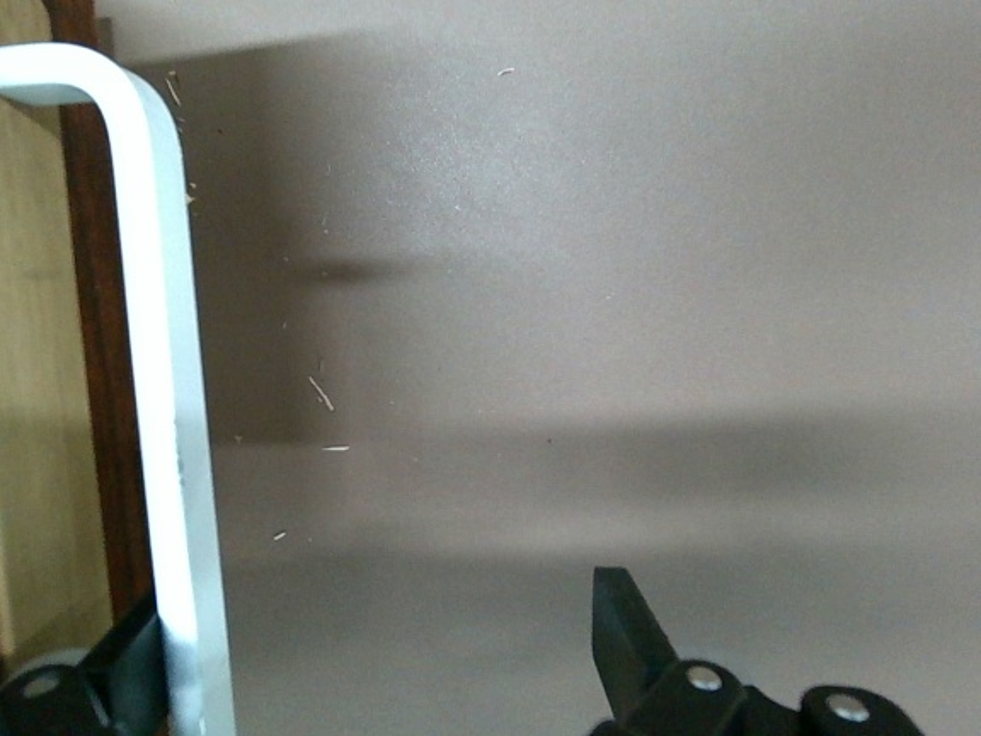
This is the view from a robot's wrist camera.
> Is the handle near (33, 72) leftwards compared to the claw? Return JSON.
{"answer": true}
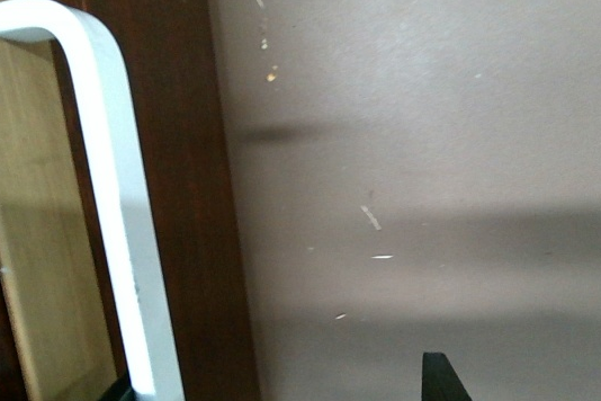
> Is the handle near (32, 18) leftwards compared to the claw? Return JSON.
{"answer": true}
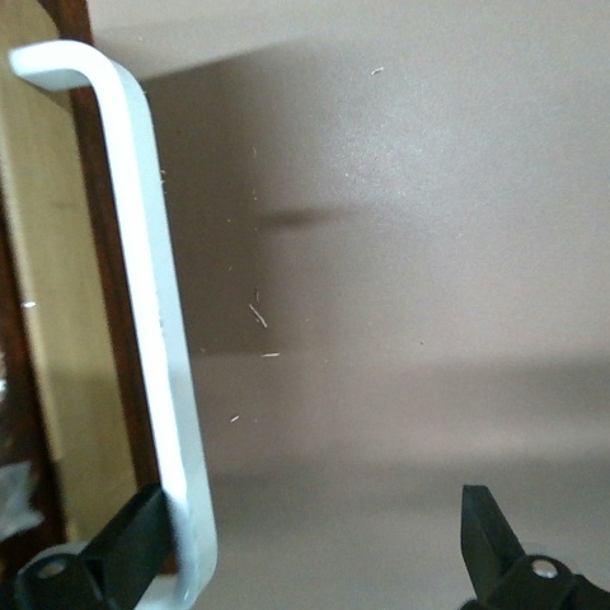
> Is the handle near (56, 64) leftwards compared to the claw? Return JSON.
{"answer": true}
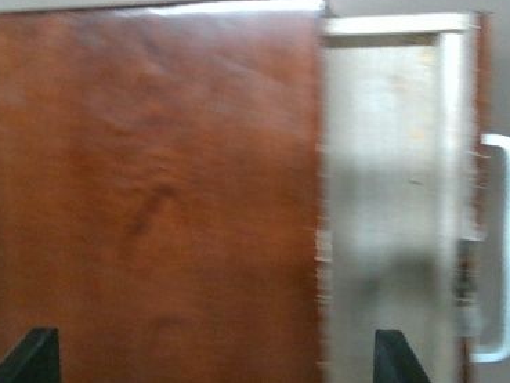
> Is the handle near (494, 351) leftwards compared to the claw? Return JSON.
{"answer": false}
